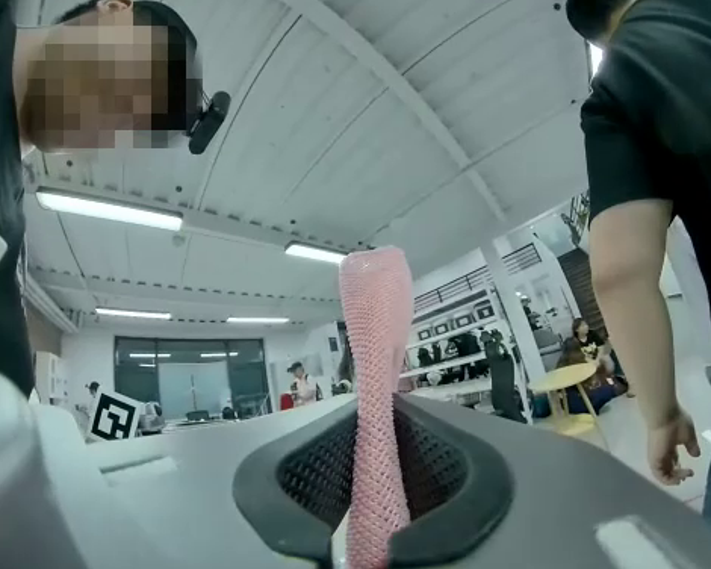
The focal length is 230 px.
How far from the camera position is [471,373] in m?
3.784

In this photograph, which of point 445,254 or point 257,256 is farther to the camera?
point 445,254

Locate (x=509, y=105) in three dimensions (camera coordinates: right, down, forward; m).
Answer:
(1.254, -1.523, 1.358)

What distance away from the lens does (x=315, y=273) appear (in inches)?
146.03

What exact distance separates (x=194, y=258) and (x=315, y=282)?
77.11 inches

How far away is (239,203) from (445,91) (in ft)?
6.561

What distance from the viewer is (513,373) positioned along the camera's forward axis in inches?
59.10

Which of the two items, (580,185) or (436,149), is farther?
(580,185)

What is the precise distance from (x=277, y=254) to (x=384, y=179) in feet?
5.610

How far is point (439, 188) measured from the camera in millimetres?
2180

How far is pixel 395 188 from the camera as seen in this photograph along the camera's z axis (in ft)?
7.344

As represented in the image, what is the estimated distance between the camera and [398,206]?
252.2cm

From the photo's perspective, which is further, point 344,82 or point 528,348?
point 528,348

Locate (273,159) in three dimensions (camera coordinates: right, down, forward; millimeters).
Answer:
(-680, -991, 1670)

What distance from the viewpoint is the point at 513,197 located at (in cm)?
261.9

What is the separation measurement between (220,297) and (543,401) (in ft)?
16.180

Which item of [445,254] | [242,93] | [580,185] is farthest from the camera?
[445,254]

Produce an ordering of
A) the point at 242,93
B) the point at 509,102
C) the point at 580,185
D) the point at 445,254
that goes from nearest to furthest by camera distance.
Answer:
the point at 242,93, the point at 509,102, the point at 580,185, the point at 445,254

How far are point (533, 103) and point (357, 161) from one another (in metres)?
1.681

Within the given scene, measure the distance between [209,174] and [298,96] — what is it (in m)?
0.970

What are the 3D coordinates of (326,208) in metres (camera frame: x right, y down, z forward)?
(-0.320, -0.801, 2.342)

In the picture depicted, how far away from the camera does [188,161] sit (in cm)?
147.0

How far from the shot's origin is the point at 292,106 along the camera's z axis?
4.273ft
